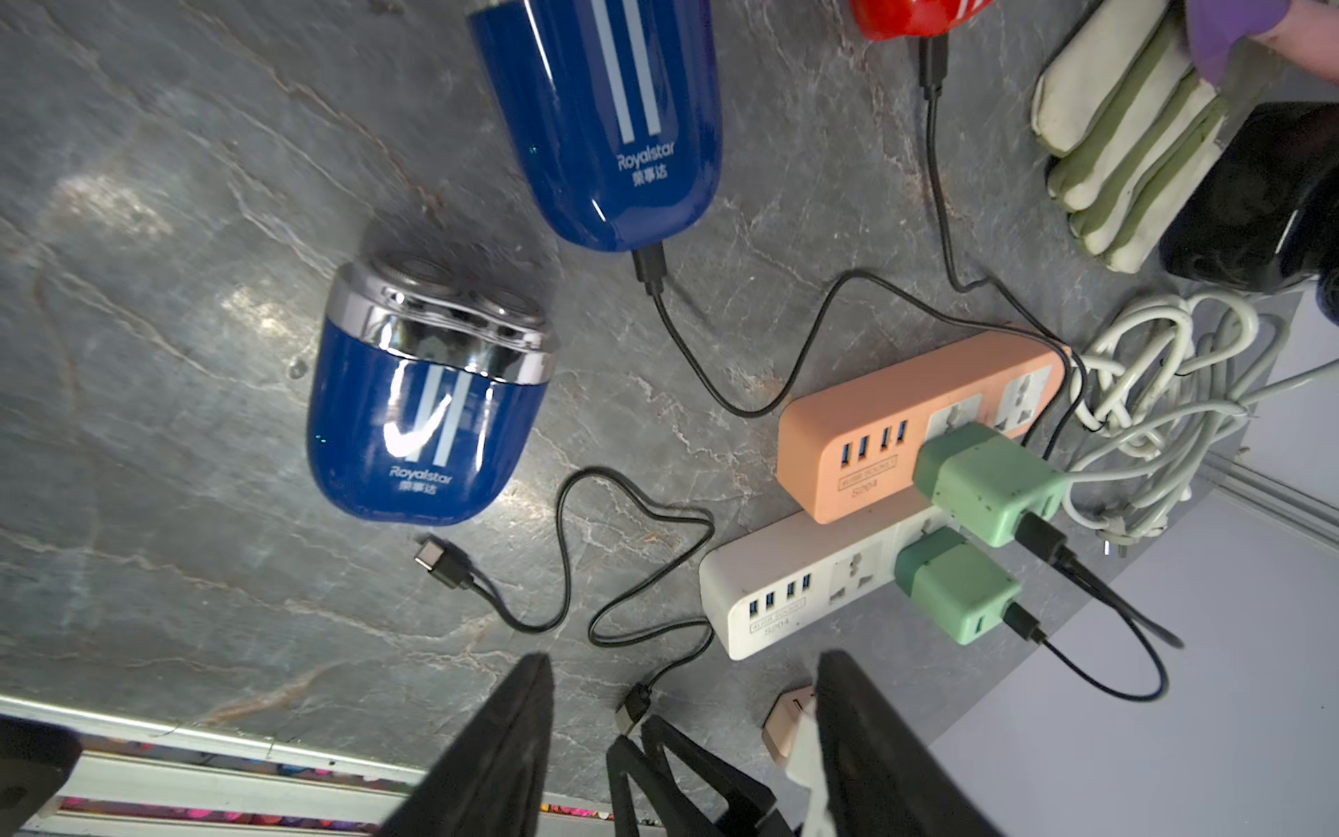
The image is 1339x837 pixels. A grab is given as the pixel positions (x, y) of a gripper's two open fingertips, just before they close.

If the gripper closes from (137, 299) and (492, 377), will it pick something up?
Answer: No

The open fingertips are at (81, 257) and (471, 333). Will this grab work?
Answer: No

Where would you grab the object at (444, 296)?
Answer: [[267, 345], [556, 412]]

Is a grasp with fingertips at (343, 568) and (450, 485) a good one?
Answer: No

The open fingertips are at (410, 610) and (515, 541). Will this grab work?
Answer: Yes

